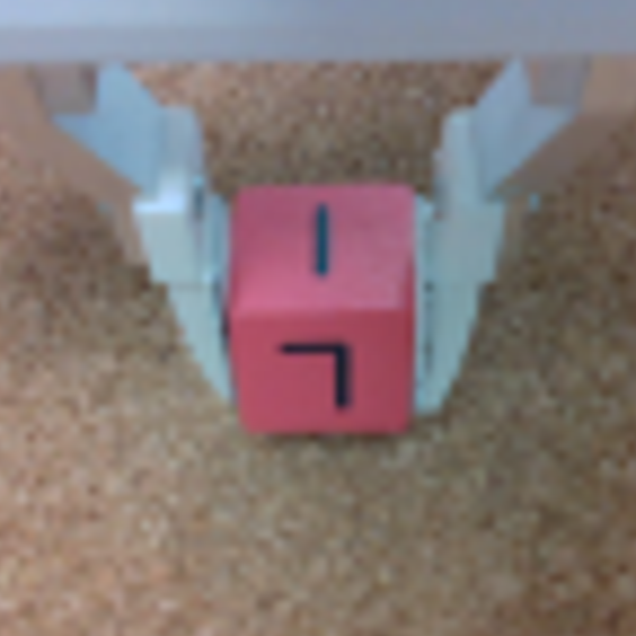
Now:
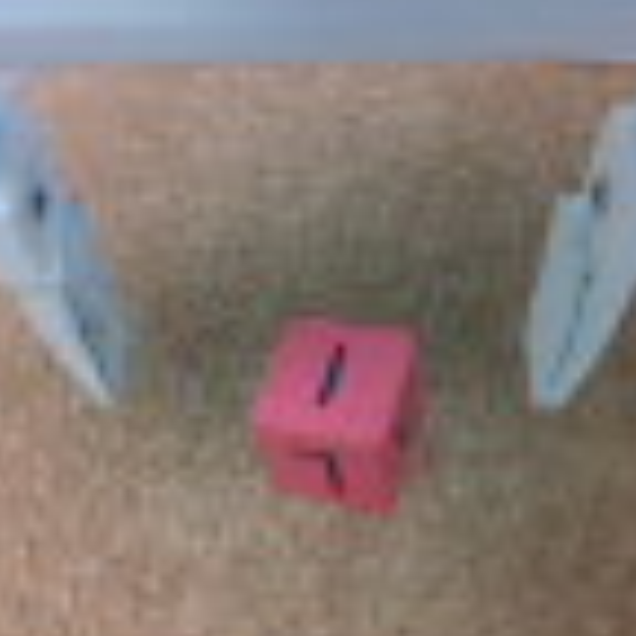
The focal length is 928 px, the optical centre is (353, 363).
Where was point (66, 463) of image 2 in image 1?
out of view
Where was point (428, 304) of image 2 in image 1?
hidden
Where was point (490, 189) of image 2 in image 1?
[397, 80]
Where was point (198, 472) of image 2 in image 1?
[33, 410]
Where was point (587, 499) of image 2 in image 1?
[493, 434]
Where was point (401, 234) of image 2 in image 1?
[292, 131]
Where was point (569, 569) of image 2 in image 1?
[468, 518]
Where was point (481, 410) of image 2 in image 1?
hidden
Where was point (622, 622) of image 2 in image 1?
[528, 579]
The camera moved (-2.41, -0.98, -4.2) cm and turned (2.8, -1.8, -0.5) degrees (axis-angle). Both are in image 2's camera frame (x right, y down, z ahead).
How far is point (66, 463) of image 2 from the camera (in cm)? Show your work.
Same point in image 1: out of view, so can't triangulate
Depth ≈ 26.7 cm
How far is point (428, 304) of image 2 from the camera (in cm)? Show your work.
Same point in image 1: hidden, so can't triangulate
Depth ≈ 28.7 cm
